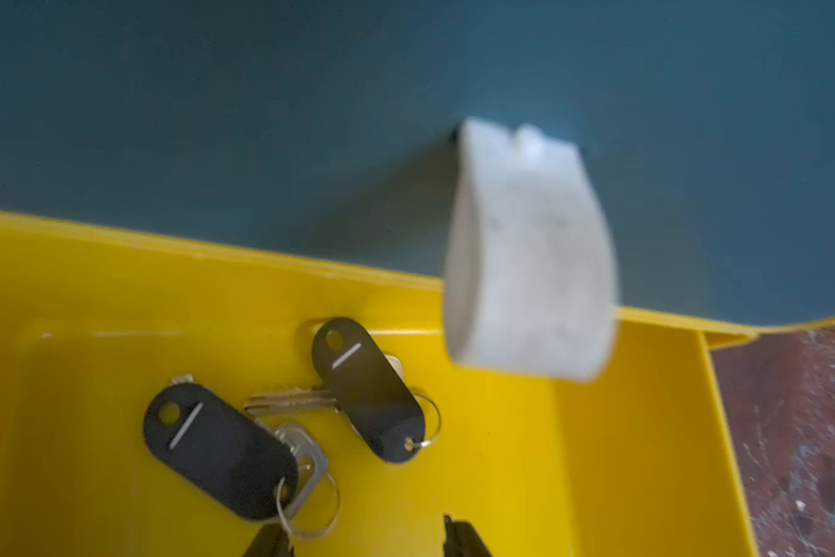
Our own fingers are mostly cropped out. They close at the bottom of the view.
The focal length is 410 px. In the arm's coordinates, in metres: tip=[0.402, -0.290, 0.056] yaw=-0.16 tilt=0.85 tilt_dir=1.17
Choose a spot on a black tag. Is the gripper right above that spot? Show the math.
Black tag: pixel (215, 446)
Going straight down, the gripper lands at: (334, 524)
Gap right in the picture ≈ -0.037 m
Gap up in the picture ≈ 0.021 m
Picture right, in the arm's axes = (cos(yaw), sin(yaw)) = (cos(-0.16), sin(-0.16)) = (0.987, -0.159)
Picture up, in the arm's axes = (-sin(yaw), cos(yaw)) = (0.159, 0.987)
Move = gap right · picture right + gap up · picture up = -0.037 · (0.987, -0.159) + 0.021 · (0.159, 0.987) = (-0.033, 0.027) m
Target = tip + move = (0.402, -0.290) + (-0.033, 0.027) = (0.369, -0.263) m
Distance to move = √((-0.033)² + 0.027²) = 0.043 m
Lined up (within 0.02 m)? 0.043 ≥ 0.02, so no
